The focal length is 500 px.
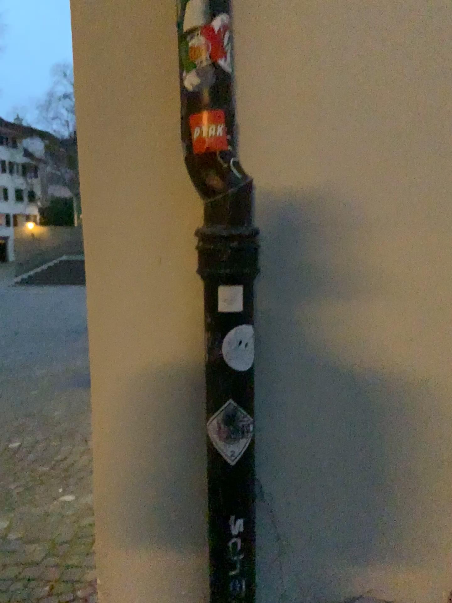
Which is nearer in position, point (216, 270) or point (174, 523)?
point (216, 270)

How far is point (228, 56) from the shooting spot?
3.06 ft

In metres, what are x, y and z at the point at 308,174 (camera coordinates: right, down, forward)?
(0.17, -0.24, 1.01)

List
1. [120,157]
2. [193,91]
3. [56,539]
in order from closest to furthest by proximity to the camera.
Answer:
[193,91], [120,157], [56,539]

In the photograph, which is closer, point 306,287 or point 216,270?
point 216,270

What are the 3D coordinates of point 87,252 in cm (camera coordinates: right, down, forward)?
(-30, -9, 110)

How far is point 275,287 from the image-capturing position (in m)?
1.06

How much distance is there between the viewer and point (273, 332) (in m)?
1.08

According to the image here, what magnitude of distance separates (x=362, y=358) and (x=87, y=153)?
724 mm

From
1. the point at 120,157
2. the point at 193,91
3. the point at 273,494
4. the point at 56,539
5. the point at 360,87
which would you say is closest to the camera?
the point at 193,91

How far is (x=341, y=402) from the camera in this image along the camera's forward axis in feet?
3.51

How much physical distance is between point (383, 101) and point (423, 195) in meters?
0.20

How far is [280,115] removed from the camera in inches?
39.4

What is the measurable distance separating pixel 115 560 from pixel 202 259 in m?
0.74

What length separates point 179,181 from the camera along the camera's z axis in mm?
1043

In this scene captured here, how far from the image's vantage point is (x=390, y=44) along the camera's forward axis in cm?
96

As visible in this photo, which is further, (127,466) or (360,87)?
(127,466)

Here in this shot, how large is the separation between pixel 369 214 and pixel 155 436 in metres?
0.66

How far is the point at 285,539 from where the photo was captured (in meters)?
1.14

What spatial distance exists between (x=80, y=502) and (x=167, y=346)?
2.29m

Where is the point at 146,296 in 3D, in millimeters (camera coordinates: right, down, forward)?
(-169, 4, 1078)

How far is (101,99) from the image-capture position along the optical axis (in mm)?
1033

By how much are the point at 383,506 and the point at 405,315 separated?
1.38 ft
